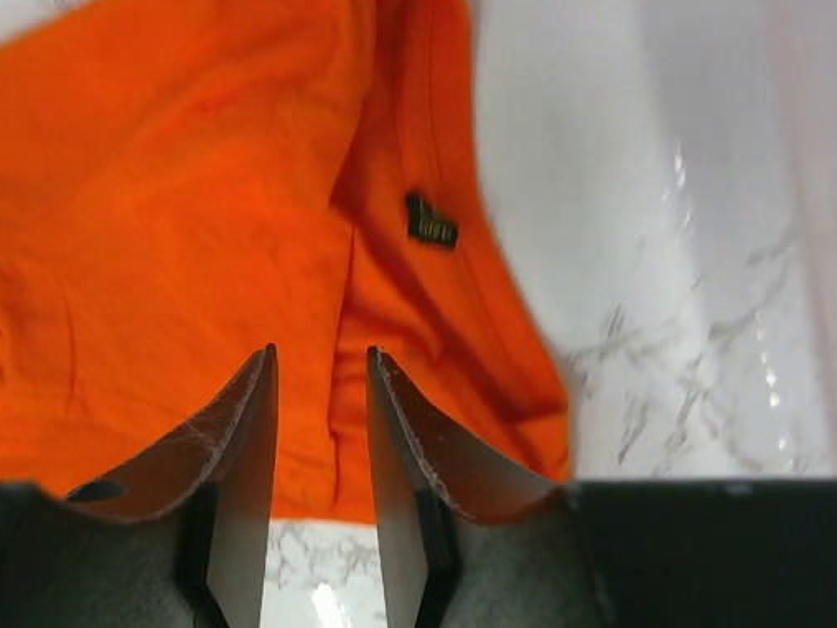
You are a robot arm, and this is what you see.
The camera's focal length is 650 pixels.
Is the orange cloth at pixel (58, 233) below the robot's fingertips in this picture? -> No.
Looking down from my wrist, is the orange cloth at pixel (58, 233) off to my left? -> Yes.
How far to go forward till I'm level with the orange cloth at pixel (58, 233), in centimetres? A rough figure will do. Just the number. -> 11
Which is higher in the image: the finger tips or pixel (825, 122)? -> Pixel (825, 122).
